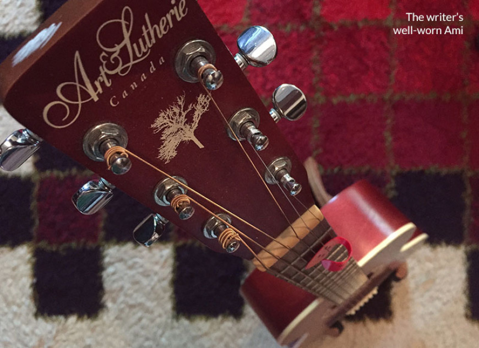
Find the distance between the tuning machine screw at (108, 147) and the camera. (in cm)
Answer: 26.1 cm
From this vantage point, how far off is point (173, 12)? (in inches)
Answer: 9.9 in
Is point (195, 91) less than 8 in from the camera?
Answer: No
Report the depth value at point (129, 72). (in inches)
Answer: 10.1 in
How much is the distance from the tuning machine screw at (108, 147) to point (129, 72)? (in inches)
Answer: 1.3 in
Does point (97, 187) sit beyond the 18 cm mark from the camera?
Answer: Yes
